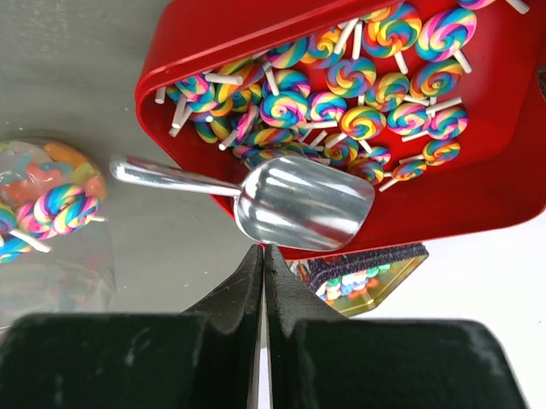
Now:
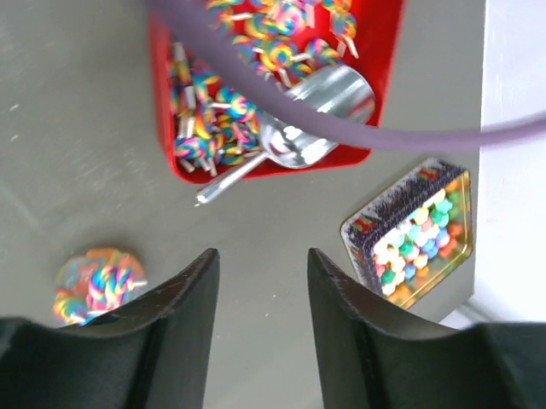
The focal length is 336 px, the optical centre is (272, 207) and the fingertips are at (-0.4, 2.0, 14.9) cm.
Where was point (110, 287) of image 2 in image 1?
[67, 217]
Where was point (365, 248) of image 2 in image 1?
[319, 277]
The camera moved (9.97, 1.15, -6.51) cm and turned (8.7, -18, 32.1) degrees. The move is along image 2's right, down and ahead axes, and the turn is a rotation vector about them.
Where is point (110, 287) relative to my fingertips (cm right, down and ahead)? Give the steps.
In image 1: (67, 217)
Lens distortion: small
Corrected for the turn = (67, 217) rotated by (-8.7, 18, -32.1) degrees = (228, 334)
Parallax in x = 228 − 110 = 118 px
Pixels from centre = 228 − 272 = -44 px
Depth = (focal length × move right − pixels from centre × move ahead) / parallax = (336 × 9.97 − (-44) × (-6.51)) / 118 = (3349.92 − 286.44) / 118 = 3063.48 / 118 = 26.0 cm
Right of the camera ≈ -12.7 cm
Down from the camera ≈ 6.3 cm
Offset = (right, down, depth) − fingertips = (-12.7, 6.3, 26.0) − (-0.4, 2.0, 14.9) = (-12.3, 4.3, 11.1) cm
If I closed now, would that point be between the fingertips? no
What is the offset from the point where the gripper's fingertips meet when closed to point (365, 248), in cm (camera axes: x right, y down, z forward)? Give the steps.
In image 1: (319, 277)
Lens distortion: small
Corrected for the turn = (319, 277) rotated by (-8.7, 18, -32.1) degrees = (487, 267)
Parallax in x = 487 − 365 = 122 px
Pixels from centre = 487 − 272 = 215 px
Depth = (focal length × move right − pixels from centre × move ahead) / parallax = (336 × 9.97 − 215 × (-6.51)) / 122 = (3349.92 − (-1399.65)) / 122 = 4749.57 / 122 = 38.9 cm
Right of the camera = (x − centre x) × depth / focal length = (365 − 272) × 38.9 / 336 = 10.8 cm
Down from the camera = (y − centre y) × depth / focal length = (248 − 207) × 38.9 / 336 = 4.7 cm
Offset = (right, down, depth) − fingertips = (10.8, 4.7, 38.9) − (-0.4, 2.0, 14.9) = (11.2, 2.7, 24.0) cm
If I closed now, would that point be between the fingertips? no
